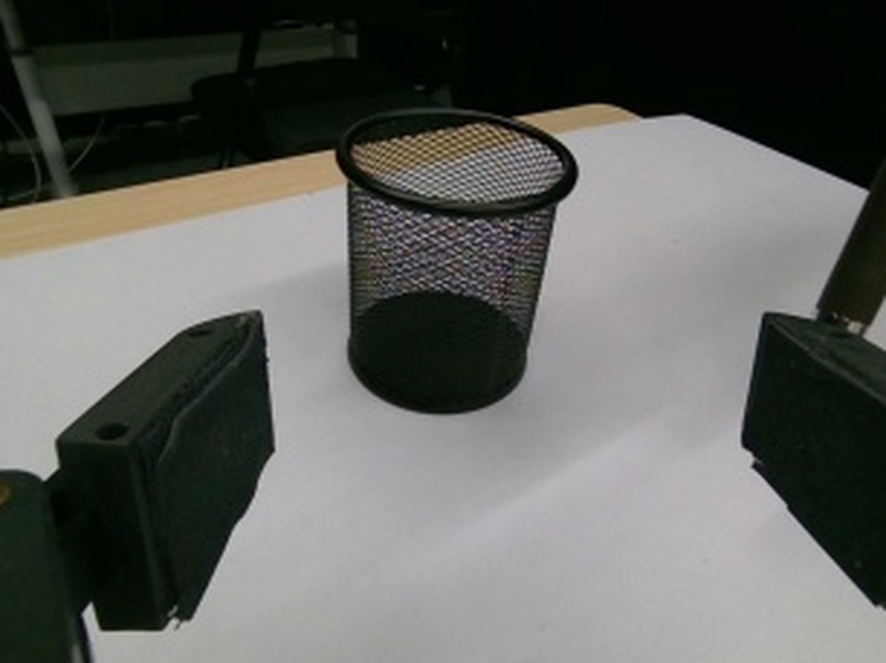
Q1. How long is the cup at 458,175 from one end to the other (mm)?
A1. At its longest, the cup at 458,175 measures roughly 127 millimeters.

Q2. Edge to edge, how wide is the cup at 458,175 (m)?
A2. To grasp the cup at 458,175, the gripper must open about 0.076 meters.

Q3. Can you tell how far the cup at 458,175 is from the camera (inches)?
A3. From where the picture was taken, the cup at 458,175 is about 10.8 inches away.

